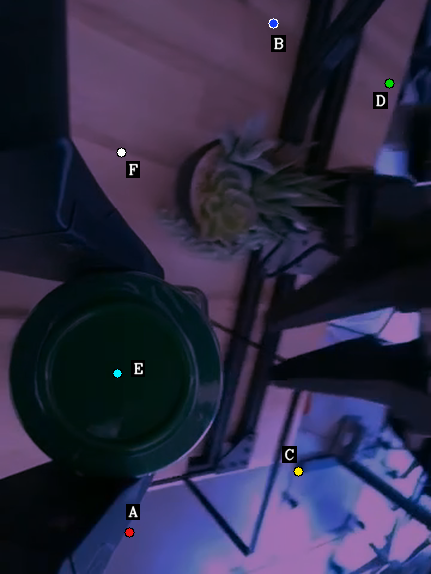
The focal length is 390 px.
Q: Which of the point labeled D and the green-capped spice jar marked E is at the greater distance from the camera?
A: the point labeled D
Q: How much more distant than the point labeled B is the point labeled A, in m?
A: 1.059 m
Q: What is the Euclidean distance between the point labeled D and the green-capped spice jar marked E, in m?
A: 0.606 m
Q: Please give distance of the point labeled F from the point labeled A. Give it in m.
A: 1.618 m
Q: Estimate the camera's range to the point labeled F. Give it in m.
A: 0.378 m
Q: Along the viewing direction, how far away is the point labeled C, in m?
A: 2.014 m
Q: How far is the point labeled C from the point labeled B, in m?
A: 2.073 m
